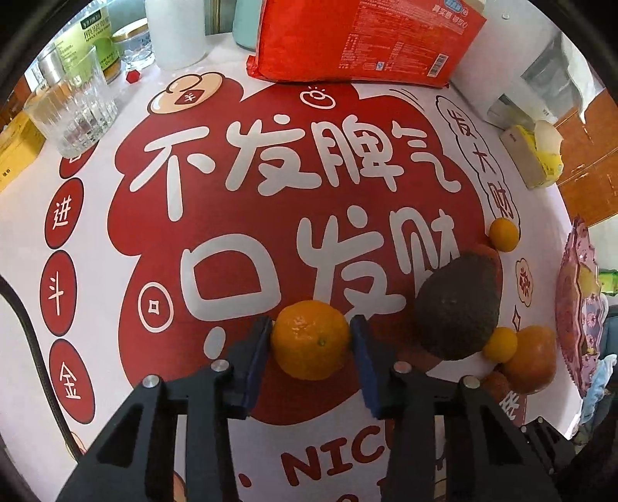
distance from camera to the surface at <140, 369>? 10.6 centimeters
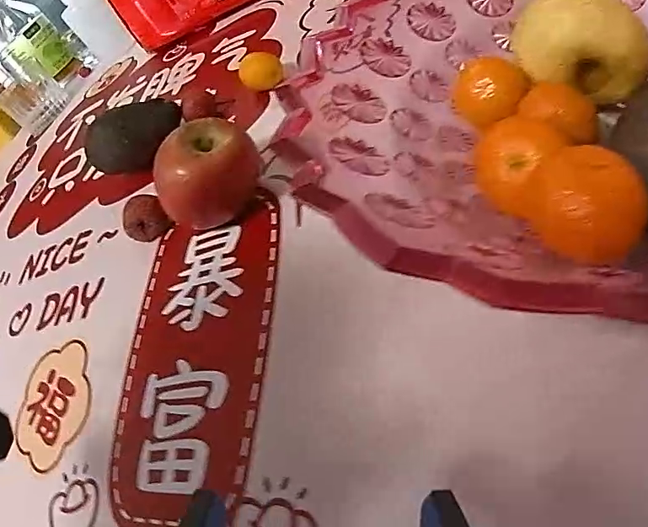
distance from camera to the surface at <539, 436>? 17.1 centimeters
